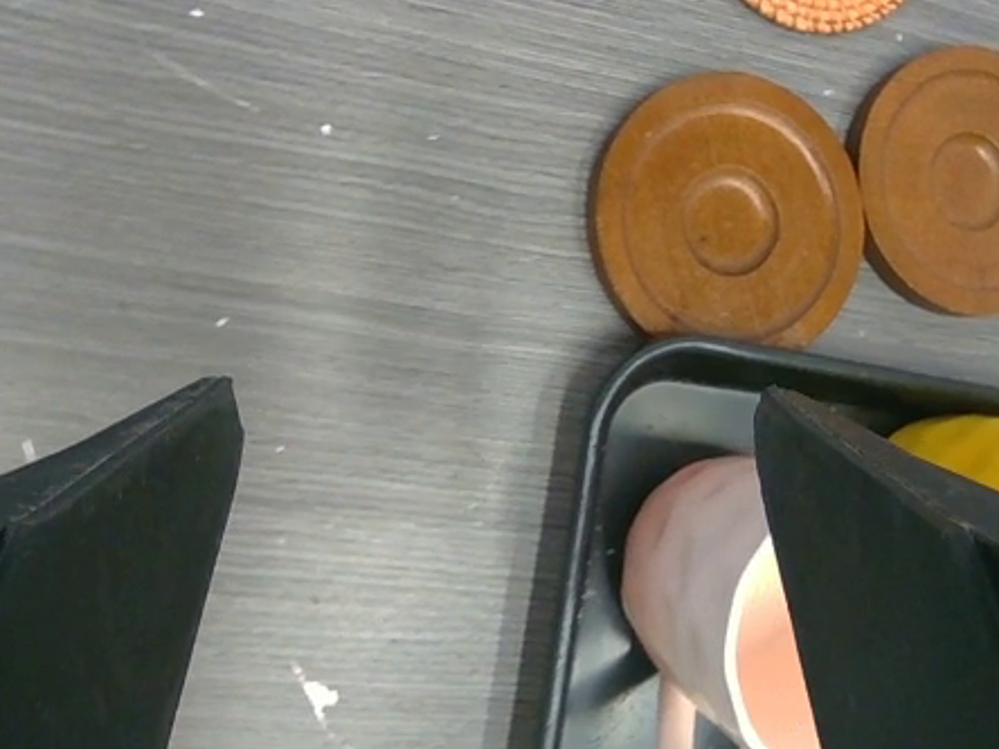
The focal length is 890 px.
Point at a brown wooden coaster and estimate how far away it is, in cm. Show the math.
Location: (970, 156)
Edge pixels: (952, 48), (994, 314)
Size in the image = sqrt((994 - 952)^2 + (314 - 48)^2) = 269 px
True size ≈ 10.8 cm
Distance = focal length * true size / size in the image = 890 * 10.8 / 269 = 35.7 cm
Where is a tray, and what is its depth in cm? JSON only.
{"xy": [676, 408], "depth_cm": 32.3}
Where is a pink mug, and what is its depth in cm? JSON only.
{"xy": [705, 606], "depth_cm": 24.4}
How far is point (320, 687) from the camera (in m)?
0.288
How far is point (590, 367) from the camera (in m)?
0.317
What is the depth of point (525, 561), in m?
0.308
